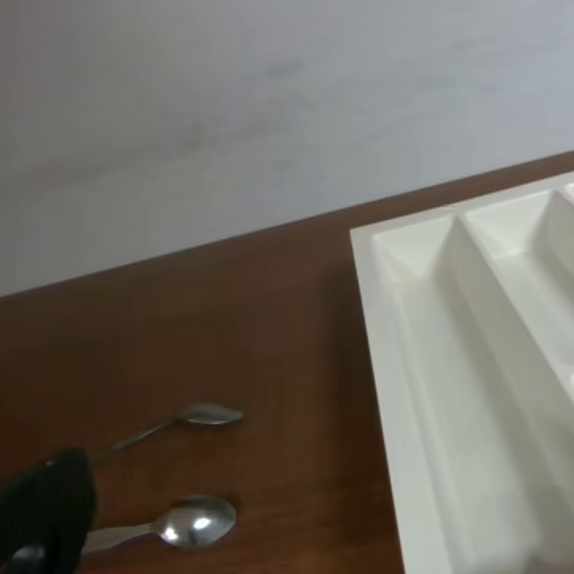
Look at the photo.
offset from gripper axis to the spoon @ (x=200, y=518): left 7.7 centimeters, down 16.6 centimeters
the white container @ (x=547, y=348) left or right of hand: right
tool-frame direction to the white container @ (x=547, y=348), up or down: down
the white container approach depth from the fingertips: 16.6 centimeters
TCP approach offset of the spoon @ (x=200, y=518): 12.7 centimeters
